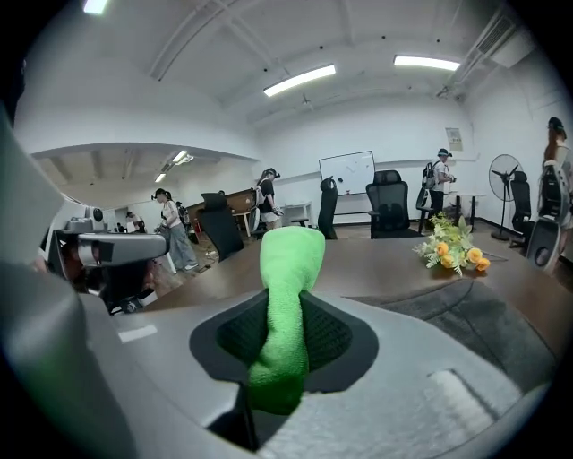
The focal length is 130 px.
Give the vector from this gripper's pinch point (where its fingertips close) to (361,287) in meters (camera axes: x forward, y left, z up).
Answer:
(0.179, -0.191, -0.102)

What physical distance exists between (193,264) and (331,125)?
165.02 inches

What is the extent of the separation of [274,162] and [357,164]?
6.958 ft

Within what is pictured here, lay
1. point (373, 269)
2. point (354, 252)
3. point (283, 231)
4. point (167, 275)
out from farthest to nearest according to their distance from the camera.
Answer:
1. point (167, 275)
2. point (354, 252)
3. point (373, 269)
4. point (283, 231)

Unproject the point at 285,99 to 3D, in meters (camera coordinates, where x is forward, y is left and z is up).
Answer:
(2.423, 0.011, 2.791)

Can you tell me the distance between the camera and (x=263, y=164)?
354.4cm

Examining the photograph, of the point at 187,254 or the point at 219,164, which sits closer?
the point at 187,254

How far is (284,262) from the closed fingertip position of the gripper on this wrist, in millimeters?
22

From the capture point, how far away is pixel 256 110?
269.9 cm

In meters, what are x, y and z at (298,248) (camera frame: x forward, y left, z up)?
(0.119, -0.012, -0.022)

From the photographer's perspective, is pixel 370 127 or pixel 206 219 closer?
pixel 206 219

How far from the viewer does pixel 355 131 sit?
2.488 m

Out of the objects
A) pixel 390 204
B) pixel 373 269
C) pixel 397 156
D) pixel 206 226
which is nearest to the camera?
pixel 373 269

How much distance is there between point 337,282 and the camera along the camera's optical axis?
0.323 metres

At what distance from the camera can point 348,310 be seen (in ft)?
0.202

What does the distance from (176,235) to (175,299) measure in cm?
234.2

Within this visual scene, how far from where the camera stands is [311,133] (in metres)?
2.919

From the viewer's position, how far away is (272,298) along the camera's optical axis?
9.1cm

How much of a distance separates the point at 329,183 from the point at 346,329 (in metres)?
1.485

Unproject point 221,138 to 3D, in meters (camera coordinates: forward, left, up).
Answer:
(2.347, 1.309, 1.739)

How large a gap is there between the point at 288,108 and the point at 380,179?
9.386 ft

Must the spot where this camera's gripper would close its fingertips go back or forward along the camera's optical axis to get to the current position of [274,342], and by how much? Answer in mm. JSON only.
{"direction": "back", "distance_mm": 31}

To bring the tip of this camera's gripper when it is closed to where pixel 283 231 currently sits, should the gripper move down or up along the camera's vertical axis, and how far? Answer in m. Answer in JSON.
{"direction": "up", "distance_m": 0.045}

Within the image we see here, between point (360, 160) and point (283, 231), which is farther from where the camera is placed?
point (360, 160)

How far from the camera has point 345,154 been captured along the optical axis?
2.628m

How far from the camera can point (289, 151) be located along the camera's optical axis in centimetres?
326.9

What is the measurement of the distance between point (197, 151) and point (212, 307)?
2.931 meters
